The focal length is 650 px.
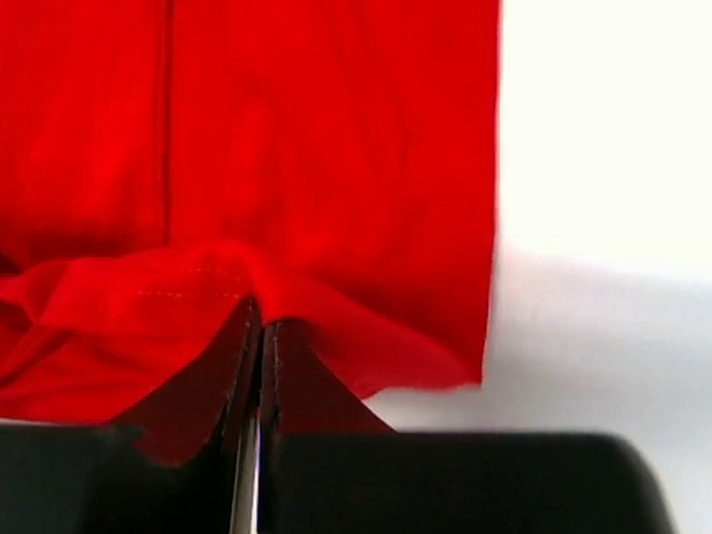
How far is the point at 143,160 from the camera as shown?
0.872 ft

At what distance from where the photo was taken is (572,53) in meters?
0.226

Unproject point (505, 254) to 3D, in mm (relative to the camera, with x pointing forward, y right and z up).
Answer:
(241, 54, 5)

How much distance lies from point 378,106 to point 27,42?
0.557ft

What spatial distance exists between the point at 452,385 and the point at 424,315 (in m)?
0.027

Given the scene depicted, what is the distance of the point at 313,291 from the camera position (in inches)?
6.86

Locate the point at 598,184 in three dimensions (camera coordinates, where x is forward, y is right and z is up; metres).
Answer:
(0.229, 0.083, 0.028)

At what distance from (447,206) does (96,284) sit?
0.419ft

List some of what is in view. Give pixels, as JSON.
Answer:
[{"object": "hem", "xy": [264, 289]}]

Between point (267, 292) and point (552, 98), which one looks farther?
point (552, 98)

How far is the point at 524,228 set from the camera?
238mm

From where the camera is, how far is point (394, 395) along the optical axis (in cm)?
26.0

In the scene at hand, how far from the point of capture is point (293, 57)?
248 mm

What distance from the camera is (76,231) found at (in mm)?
280

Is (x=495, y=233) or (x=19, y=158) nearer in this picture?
(x=495, y=233)

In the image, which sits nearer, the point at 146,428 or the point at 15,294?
the point at 146,428

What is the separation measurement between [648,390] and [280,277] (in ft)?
0.458

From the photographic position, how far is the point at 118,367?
0.705 feet
